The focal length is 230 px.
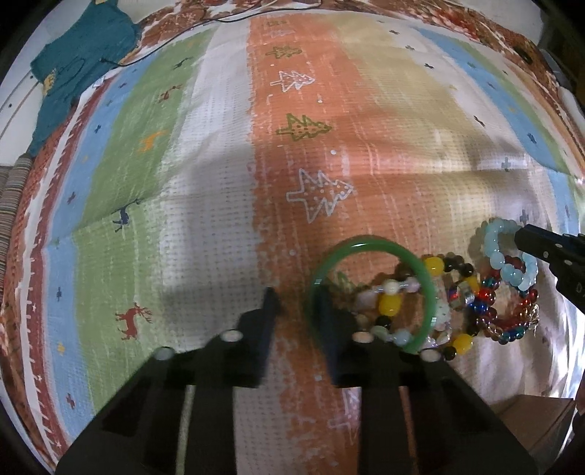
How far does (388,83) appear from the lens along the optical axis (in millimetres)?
171

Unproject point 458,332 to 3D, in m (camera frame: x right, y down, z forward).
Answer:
(0.102, 0.058, 0.106)

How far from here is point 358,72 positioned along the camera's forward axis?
17.7 cm

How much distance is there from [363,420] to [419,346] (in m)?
0.08

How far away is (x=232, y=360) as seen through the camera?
69 mm

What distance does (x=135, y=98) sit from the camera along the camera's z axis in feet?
0.64

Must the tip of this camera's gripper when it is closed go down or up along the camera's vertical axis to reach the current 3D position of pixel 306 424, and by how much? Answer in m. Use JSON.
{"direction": "down", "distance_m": 0.064}

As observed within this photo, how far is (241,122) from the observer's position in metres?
0.16

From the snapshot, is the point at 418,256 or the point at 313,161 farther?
the point at 313,161

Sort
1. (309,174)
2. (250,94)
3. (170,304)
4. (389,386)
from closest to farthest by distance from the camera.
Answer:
(389,386) < (170,304) < (309,174) < (250,94)

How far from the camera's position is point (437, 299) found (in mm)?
112

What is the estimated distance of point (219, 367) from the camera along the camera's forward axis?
0.205ft

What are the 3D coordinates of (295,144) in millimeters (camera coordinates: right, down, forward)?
(-1, -67, 147)

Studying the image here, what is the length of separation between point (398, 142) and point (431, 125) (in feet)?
0.15

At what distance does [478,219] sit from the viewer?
0.12 metres

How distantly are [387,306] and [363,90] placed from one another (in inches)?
7.18

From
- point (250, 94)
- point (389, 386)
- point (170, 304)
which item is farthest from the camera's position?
point (250, 94)

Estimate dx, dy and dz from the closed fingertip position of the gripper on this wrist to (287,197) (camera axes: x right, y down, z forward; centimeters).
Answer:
(-0.5, -6.1, 0.4)

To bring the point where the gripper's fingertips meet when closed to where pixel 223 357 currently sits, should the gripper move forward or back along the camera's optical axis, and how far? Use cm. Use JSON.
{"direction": "back", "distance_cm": 6.3}

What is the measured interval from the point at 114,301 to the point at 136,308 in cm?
2.5

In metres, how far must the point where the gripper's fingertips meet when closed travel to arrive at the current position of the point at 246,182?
0.08

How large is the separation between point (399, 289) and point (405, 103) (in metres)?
0.17

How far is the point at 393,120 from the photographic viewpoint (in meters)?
0.15

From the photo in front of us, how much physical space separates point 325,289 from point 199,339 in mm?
76

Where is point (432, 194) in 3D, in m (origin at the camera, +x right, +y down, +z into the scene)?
(0.093, -0.032, 0.131)

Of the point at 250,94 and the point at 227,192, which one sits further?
the point at 250,94
